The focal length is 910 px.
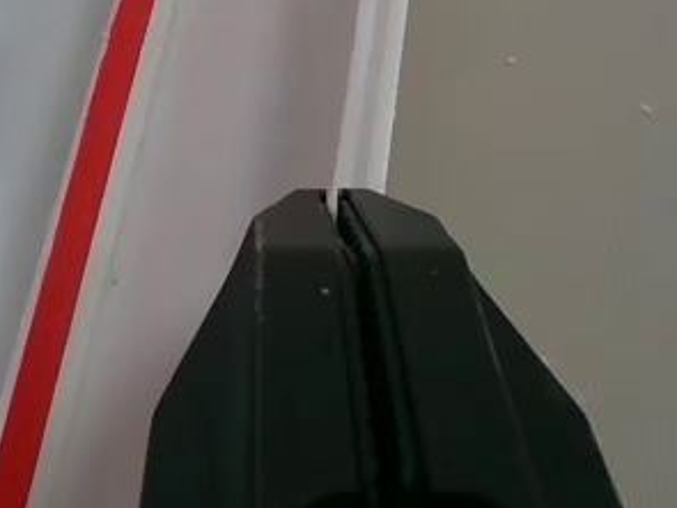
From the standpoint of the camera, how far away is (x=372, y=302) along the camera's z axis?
72mm

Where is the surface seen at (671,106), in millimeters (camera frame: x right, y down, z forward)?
(48, -22, 134)

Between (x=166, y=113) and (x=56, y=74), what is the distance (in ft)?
0.08

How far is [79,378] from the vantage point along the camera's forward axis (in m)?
0.13

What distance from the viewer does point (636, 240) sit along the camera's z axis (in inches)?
5.04

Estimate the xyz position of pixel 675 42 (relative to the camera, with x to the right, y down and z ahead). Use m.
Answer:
(0.051, -0.032, 0.138)

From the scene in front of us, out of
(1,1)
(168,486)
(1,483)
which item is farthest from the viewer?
(1,1)

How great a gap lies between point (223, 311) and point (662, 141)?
0.09m

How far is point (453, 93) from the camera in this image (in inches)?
5.41

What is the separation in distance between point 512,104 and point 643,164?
0.067ft

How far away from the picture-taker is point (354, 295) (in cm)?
7.4

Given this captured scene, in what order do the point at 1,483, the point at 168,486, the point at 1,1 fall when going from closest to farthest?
the point at 168,486 < the point at 1,483 < the point at 1,1

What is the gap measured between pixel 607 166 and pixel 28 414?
0.09 meters

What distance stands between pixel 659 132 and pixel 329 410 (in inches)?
3.48

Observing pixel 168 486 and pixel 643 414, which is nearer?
pixel 168 486

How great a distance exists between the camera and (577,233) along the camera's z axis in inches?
5.09

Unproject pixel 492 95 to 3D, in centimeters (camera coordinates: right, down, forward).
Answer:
(2.3, -2.4, 13.7)

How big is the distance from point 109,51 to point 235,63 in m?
0.02

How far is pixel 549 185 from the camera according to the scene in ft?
0.43

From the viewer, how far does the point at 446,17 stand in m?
0.14

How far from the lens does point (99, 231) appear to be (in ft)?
0.45

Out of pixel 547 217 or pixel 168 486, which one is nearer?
pixel 168 486
